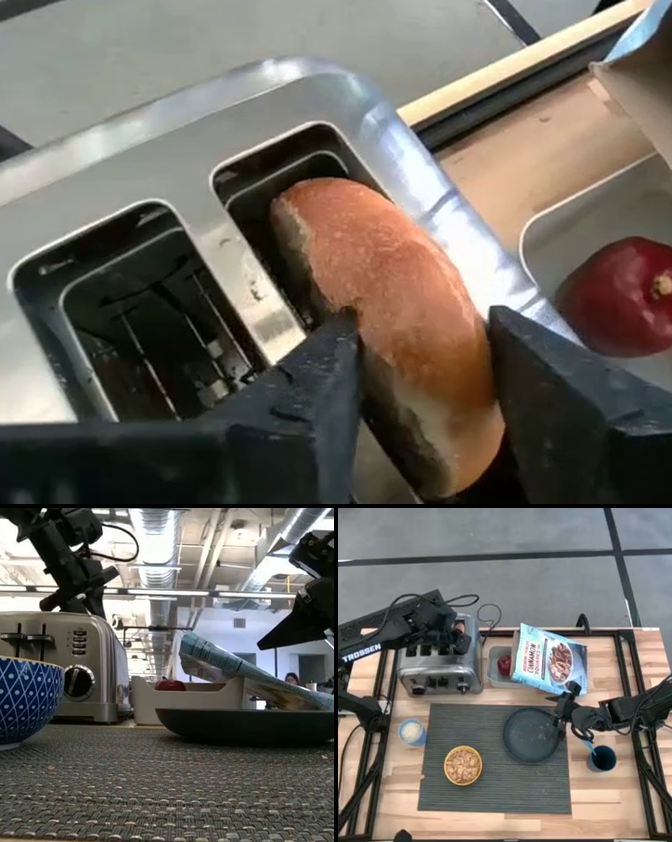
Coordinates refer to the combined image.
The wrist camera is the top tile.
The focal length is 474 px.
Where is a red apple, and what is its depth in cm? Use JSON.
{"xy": [631, 293], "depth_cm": 24.8}
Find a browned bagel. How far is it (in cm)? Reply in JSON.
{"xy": [388, 293], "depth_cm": 9.7}
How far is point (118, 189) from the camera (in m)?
0.12
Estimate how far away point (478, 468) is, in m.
0.10
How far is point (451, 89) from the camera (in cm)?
36.5
